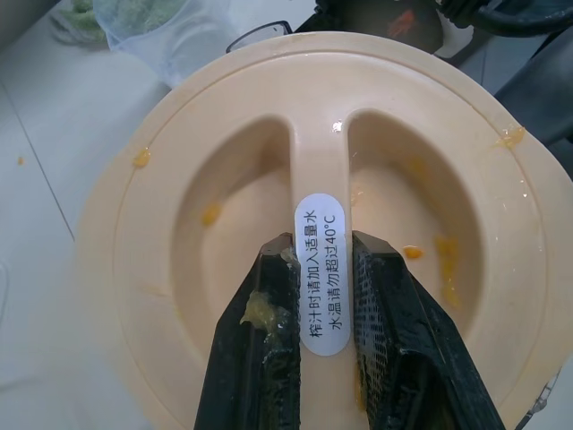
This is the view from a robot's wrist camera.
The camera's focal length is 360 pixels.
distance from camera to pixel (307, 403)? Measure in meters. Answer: Approx. 0.089 m.
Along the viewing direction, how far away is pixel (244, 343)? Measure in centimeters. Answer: Approx. 6.3 cm.
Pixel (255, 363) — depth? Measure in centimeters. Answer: Approx. 6.0 cm.
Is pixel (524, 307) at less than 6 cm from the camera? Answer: No.
